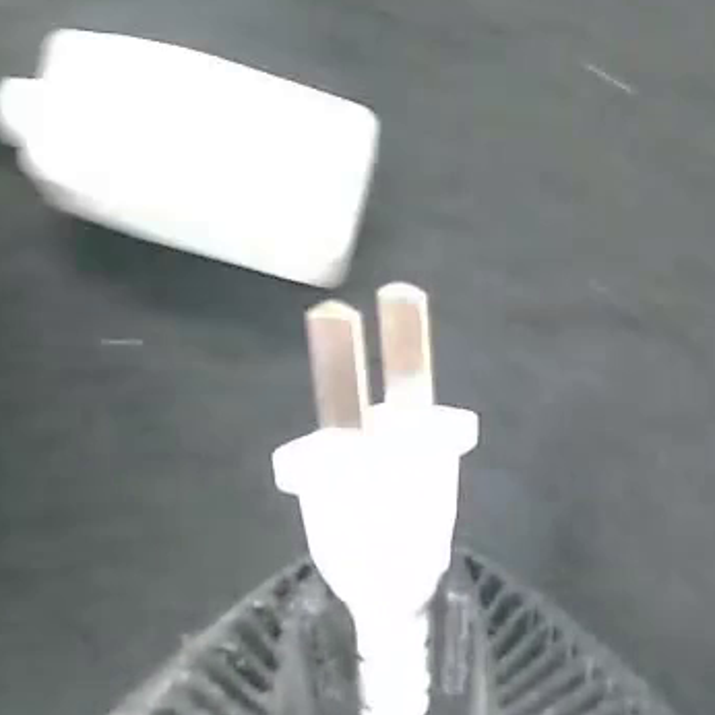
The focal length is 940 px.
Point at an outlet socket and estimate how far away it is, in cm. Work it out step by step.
Position in the image: (195, 147)
Edge pixels: (154, 243), (208, 54)
Span in the image = √((208 - 154)² + (243 - 54)²) = 197 px
Real span ≈ 3.3 cm
Depth = focal length × real span / span in the image = 940 × 3.3 / 197 = 15.7 cm
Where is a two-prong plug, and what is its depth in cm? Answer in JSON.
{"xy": [375, 480], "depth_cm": 11.1}
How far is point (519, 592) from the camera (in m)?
0.120
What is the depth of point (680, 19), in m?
0.204
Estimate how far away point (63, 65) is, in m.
0.157
